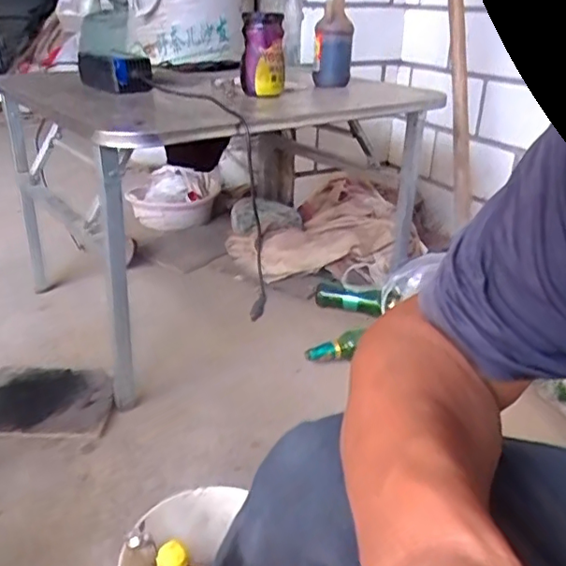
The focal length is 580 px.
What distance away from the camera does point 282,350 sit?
1342 millimetres

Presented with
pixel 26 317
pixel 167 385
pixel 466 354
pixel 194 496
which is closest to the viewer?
pixel 466 354

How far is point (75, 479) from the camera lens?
0.970 meters

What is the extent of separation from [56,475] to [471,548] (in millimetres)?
959

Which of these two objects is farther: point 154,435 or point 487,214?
point 154,435

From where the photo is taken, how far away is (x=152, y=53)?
2016mm

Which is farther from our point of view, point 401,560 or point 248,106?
point 248,106

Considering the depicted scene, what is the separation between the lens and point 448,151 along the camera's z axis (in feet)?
5.376

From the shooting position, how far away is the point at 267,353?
4.385 ft

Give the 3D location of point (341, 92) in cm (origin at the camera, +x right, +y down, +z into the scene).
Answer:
(12.5, -40.4, 122.7)

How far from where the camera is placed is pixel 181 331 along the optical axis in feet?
4.506

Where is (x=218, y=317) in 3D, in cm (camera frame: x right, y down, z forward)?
(-16.1, 8.6, 144.3)

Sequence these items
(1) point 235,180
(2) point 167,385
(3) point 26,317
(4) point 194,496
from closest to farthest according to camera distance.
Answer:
(4) point 194,496, (2) point 167,385, (3) point 26,317, (1) point 235,180

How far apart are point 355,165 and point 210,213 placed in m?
0.511

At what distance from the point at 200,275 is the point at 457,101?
0.816m

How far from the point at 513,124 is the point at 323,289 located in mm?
632

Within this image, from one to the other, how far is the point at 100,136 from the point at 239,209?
940 mm

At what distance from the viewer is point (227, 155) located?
6.007ft

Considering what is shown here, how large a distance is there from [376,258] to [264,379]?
46.6 cm

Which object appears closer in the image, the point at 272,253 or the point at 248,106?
the point at 248,106

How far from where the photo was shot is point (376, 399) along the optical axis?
0.260m

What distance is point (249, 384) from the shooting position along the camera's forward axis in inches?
48.23

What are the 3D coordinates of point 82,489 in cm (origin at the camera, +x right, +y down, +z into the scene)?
(-33.1, 34.2, 95.3)
